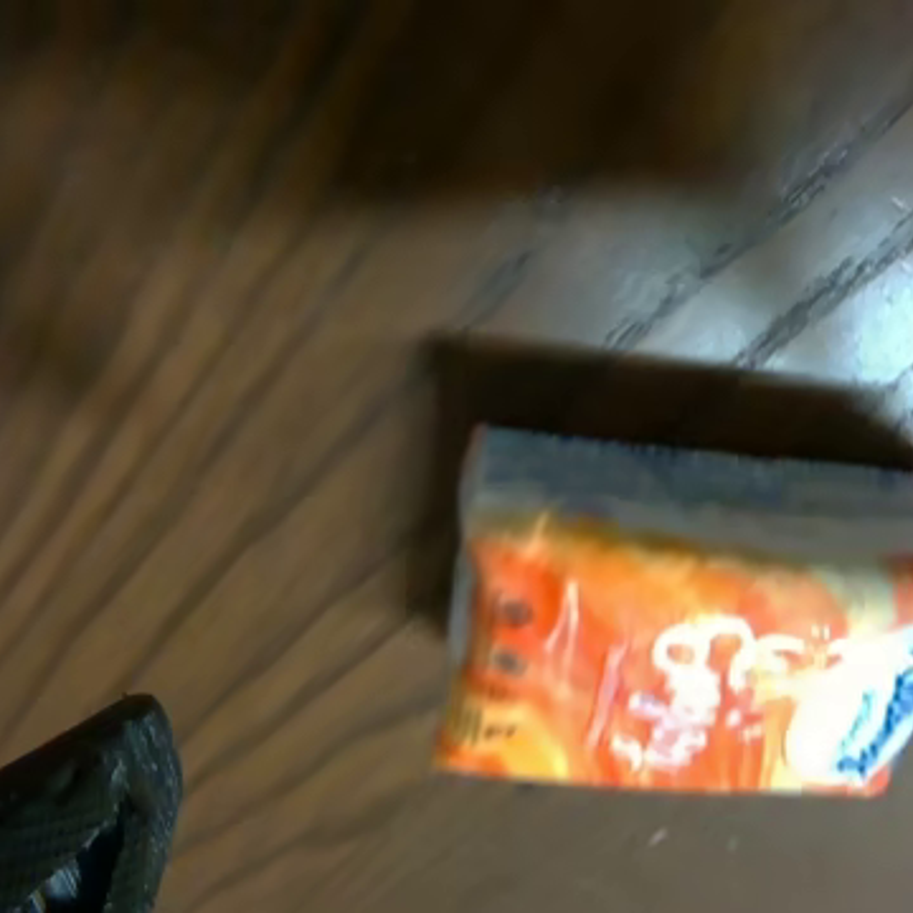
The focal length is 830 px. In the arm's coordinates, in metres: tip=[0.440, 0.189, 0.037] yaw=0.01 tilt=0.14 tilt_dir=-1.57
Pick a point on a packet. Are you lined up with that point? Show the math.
Packet: at (721, 607)
Spot straight below the gripper: (570, 648)
Gap right in the image: about 0.020 m
Gap up in the image: about 0.007 m
Image right, in the arm's axes = (cos(yaw), sin(yaw)) = (cos(0.01), sin(0.01)) = (1.000, 0.010)
Image up, in the arm's axes = (-sin(yaw), cos(yaw)) = (-0.010, 1.000)
Move = gap right * image right + gap up * image up = 0.020 * (1.000, 0.010) + 0.007 * (-0.010, 1.000) = (0.020, 0.007) m
Goal = tip + move = (0.440, 0.189) + (0.020, 0.007) = (0.460, 0.196) m
Length of the move = sqrt(0.020^2 + 0.007^2) = 0.021 m
Lined up (within 0.02 m)? 0.021 >= 0.02, so no
